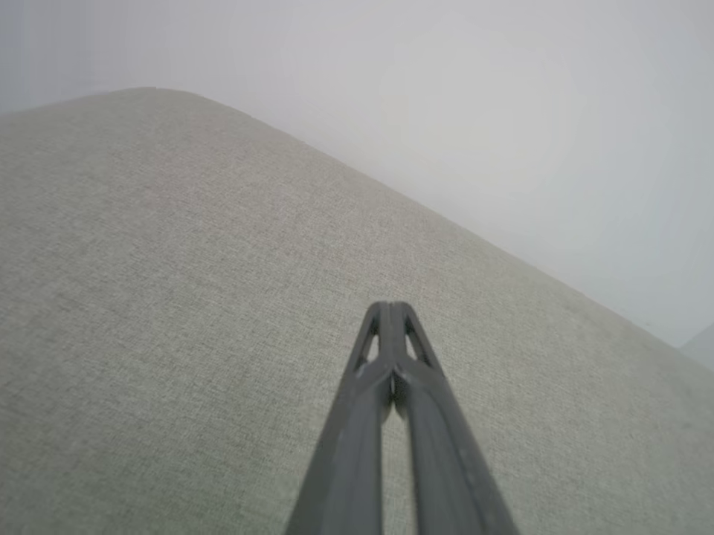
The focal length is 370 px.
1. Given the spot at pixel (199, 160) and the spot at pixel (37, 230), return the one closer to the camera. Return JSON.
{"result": "spot at pixel (37, 230)"}
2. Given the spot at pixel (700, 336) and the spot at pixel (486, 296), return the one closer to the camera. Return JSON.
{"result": "spot at pixel (486, 296)"}
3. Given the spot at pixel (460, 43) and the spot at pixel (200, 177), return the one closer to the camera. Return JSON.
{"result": "spot at pixel (200, 177)"}
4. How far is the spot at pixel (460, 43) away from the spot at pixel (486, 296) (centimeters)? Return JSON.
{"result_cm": 36.9}
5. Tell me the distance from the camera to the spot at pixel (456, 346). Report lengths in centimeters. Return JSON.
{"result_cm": 26.4}
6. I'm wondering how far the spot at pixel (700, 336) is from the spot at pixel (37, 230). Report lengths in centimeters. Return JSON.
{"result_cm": 101.7}
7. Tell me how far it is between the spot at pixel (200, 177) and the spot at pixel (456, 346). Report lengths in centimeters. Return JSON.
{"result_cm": 24.4}
